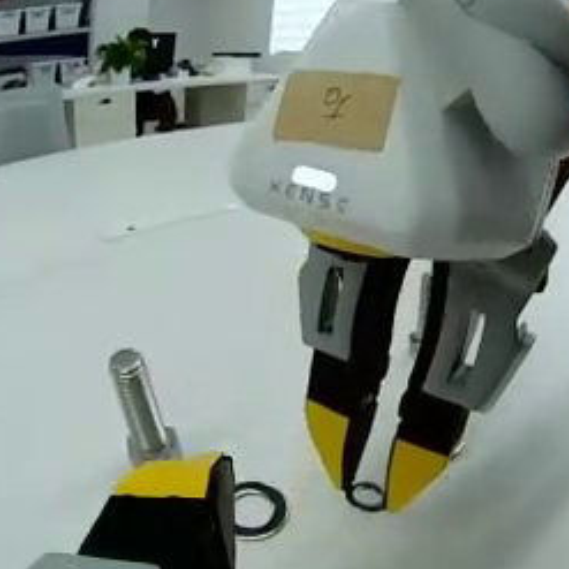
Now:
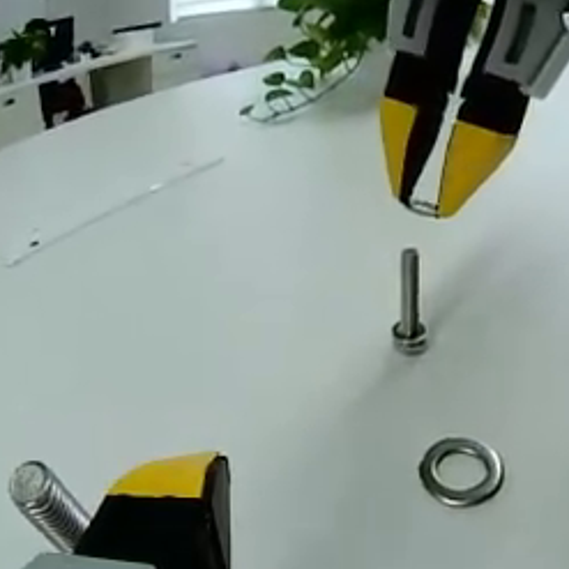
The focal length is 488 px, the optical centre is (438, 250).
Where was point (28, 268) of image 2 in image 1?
[116, 250]
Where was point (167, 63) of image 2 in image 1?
[261, 93]
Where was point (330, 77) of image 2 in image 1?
hidden
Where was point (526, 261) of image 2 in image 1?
[535, 308]
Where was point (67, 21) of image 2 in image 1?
[170, 36]
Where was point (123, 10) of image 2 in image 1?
[225, 34]
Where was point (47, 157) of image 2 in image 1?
[143, 161]
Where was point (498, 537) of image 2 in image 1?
[444, 490]
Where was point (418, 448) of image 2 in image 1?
hidden
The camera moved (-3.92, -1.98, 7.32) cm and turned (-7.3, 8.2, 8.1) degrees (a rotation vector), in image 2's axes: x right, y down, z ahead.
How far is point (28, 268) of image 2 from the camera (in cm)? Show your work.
Match in image 1: (116, 250)
Lens distortion: too large to triangulate
Depth ≈ 31.2 cm
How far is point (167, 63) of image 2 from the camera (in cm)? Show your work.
Match in image 1: (261, 93)
Lens distortion: too large to triangulate
Depth ≈ 272.7 cm
